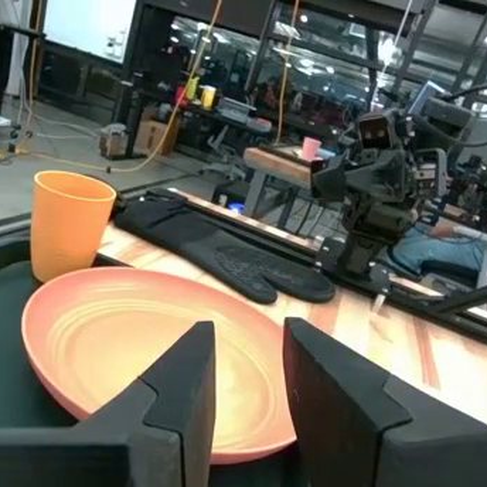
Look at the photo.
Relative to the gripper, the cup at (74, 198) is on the left.
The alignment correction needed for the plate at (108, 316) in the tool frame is 102 mm to the left and 141 mm down.
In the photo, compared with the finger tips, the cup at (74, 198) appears higher.
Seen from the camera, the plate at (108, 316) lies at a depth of 427 mm.
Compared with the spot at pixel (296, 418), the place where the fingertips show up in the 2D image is higher.
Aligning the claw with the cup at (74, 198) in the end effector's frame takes 135 mm to the left and 39 mm down.
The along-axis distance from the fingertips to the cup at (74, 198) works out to 330 mm.
